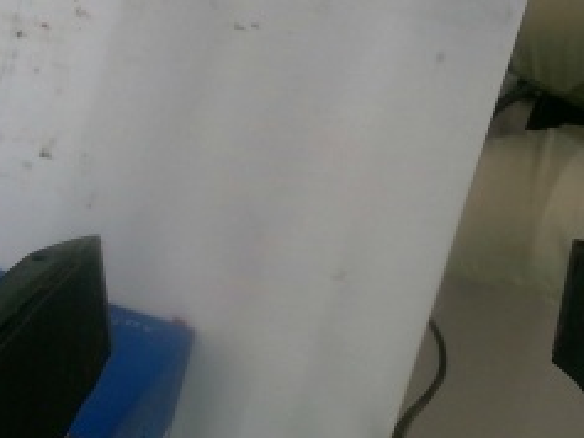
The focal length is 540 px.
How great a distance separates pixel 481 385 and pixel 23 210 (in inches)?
33.84

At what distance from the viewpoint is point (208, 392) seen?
331 mm

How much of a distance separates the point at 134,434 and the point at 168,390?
0.062m

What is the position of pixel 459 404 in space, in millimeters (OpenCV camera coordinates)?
(300, 334, 959)

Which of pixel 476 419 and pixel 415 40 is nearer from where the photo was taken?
pixel 415 40

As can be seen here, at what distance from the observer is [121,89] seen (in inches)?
12.81

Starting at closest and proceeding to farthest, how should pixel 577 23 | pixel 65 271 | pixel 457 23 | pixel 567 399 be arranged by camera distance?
pixel 65 271 → pixel 457 23 → pixel 577 23 → pixel 567 399

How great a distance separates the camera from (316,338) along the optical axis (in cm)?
32.7

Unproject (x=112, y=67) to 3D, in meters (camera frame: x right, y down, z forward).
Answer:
(-0.110, -0.093, 0.325)

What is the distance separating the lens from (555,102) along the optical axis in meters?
0.550

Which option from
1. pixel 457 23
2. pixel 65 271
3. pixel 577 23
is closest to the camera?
pixel 65 271

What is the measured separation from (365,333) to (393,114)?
0.133 metres

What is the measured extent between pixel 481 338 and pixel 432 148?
72.1 cm

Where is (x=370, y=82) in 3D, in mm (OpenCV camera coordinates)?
(47, -82, 322)

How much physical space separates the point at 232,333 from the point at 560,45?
1.244 feet

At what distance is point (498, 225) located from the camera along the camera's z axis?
1.464 feet

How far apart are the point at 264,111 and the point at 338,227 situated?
0.272 ft

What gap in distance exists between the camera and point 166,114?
0.325m

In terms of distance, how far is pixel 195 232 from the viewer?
1.074ft

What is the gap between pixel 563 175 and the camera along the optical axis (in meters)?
0.439

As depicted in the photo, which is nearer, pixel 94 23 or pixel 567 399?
pixel 94 23

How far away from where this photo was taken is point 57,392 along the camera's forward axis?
0.250 feet

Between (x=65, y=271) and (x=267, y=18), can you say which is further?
(x=267, y=18)
